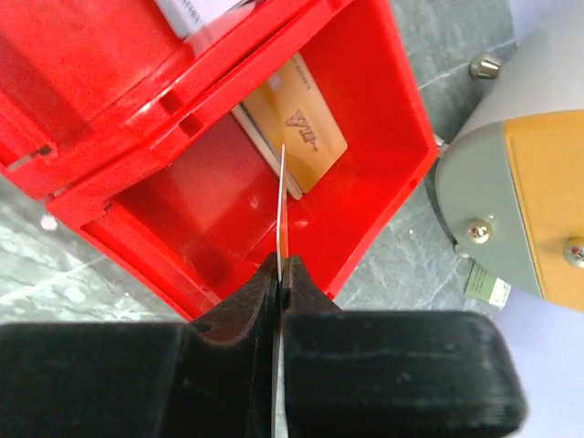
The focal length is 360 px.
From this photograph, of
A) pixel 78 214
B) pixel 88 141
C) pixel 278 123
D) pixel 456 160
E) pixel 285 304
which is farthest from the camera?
pixel 456 160

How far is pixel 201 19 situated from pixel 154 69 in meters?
0.036

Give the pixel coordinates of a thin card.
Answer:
(282,205)

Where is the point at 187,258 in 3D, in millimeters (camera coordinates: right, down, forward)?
(-68, 26, 218)

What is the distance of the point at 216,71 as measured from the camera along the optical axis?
0.435ft

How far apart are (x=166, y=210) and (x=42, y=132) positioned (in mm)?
82

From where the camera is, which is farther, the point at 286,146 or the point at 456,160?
the point at 456,160

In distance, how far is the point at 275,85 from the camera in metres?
0.228

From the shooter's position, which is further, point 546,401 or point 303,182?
point 546,401

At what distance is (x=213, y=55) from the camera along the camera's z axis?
13.0 cm

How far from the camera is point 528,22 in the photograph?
1.390 feet

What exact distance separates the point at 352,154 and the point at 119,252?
17.0cm

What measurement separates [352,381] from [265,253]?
213 millimetres

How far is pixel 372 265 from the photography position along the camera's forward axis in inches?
13.13

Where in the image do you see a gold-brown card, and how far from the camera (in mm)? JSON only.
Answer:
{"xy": [297, 128], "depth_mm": 244}

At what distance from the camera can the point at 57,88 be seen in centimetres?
16.7

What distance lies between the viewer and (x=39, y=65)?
0.162 metres

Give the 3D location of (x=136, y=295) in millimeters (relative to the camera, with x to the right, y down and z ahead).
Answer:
(-94, 45, 206)

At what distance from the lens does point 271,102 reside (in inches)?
9.02
